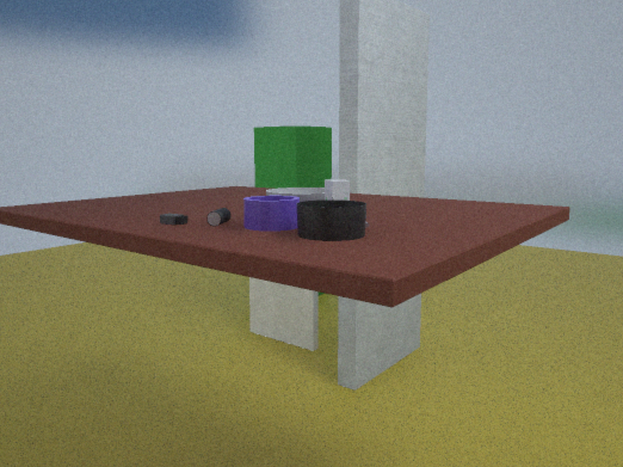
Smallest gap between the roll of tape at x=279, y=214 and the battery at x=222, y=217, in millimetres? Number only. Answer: 38
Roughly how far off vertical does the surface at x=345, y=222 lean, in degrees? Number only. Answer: 2
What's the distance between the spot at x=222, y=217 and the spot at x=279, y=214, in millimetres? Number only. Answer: 114
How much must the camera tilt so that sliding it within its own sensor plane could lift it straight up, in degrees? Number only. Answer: 10
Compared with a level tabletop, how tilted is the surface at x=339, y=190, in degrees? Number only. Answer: 90
